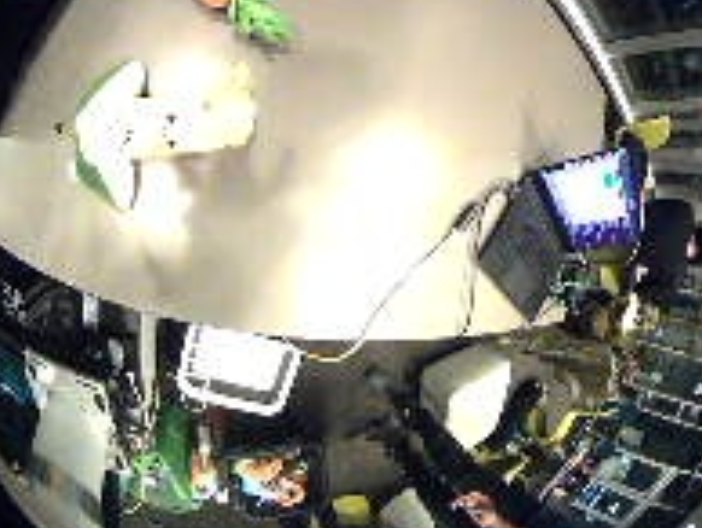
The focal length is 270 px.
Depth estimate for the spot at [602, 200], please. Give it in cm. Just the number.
45.2

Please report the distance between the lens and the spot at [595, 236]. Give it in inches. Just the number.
21.8

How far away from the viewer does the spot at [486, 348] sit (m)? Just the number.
1.532

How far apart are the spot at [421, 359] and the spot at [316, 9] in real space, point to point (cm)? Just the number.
159.8

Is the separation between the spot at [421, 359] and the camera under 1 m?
no

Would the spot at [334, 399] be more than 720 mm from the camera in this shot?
yes

